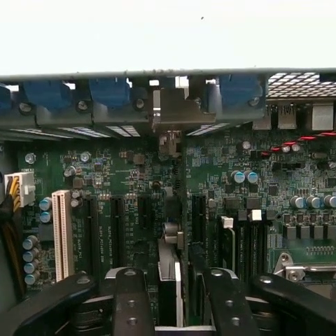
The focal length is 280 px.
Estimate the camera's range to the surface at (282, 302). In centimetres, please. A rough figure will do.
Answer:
9 cm.
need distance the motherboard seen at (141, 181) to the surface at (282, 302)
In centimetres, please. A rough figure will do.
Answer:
14 cm.
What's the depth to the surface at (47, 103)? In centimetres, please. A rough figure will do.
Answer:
9 cm.
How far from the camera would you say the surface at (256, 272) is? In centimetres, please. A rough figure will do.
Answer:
21 cm.
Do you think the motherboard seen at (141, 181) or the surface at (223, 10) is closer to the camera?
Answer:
The surface at (223, 10).
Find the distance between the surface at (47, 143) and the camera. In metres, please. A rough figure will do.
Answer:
0.20 m.
